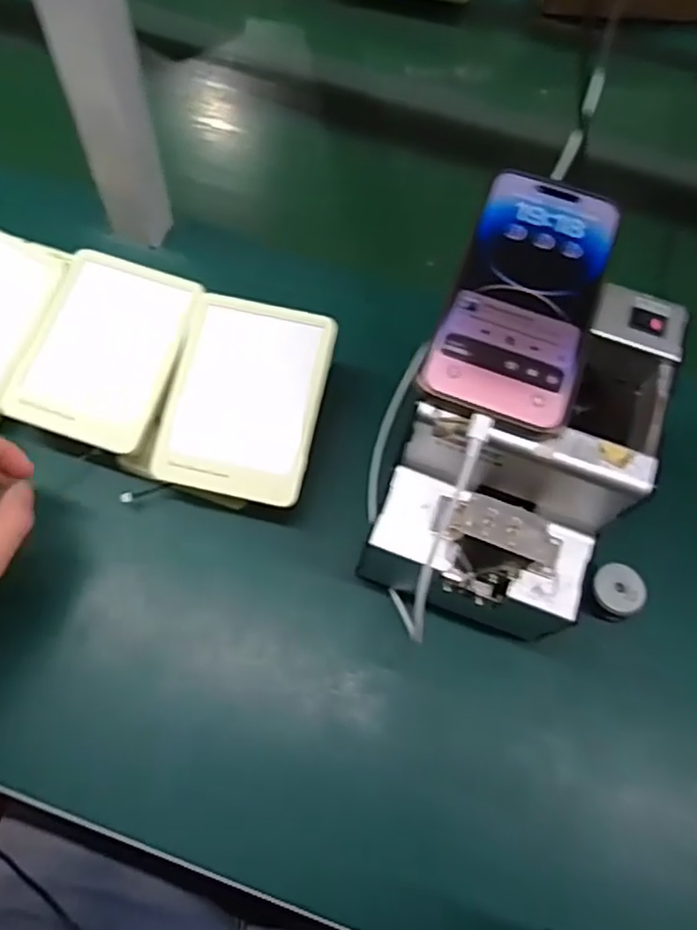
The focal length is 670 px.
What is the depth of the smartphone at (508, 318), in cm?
36.8
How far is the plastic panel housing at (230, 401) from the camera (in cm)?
46.2
